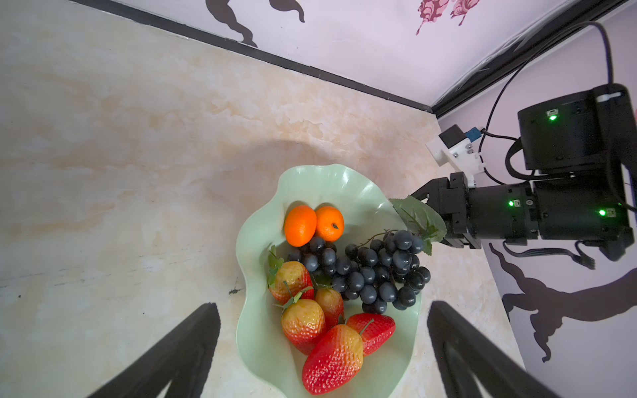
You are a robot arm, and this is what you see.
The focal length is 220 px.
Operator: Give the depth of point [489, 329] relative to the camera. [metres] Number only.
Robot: 0.445
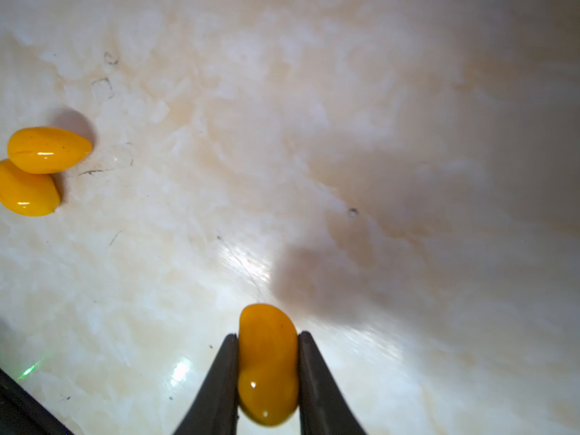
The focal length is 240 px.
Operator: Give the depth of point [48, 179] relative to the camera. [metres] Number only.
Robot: 0.127
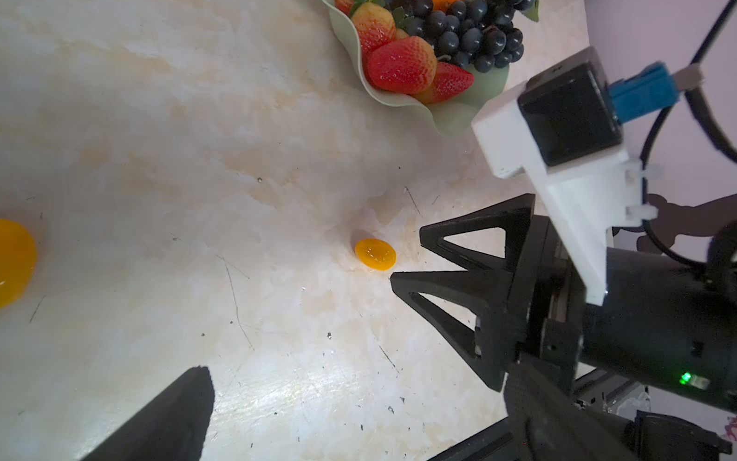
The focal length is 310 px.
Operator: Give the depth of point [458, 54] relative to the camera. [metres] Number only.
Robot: 0.280
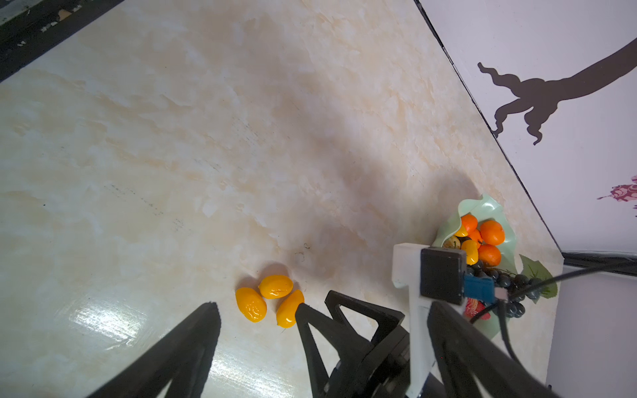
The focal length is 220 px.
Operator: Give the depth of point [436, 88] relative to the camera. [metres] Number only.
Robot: 0.440
